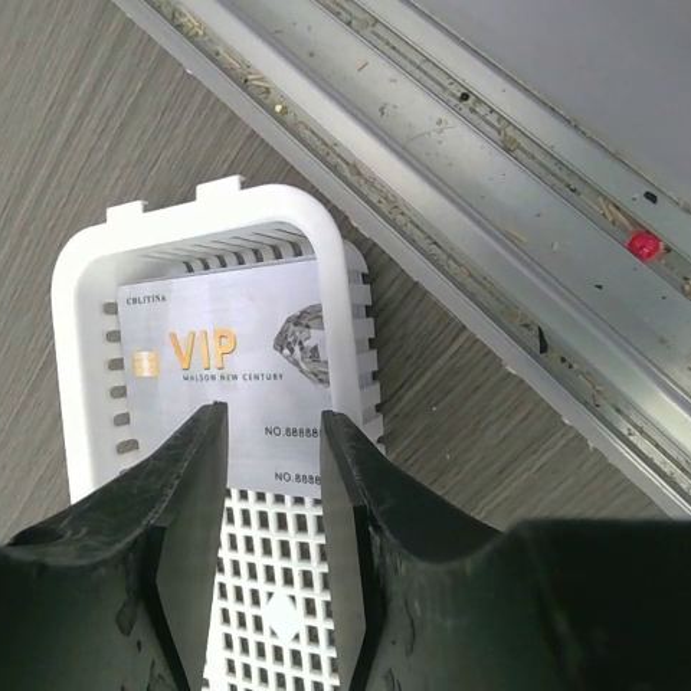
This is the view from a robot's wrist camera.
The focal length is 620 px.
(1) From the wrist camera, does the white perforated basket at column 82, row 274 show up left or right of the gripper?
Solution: Left.
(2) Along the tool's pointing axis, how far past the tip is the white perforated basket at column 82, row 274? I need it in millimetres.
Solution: 63 millimeters.
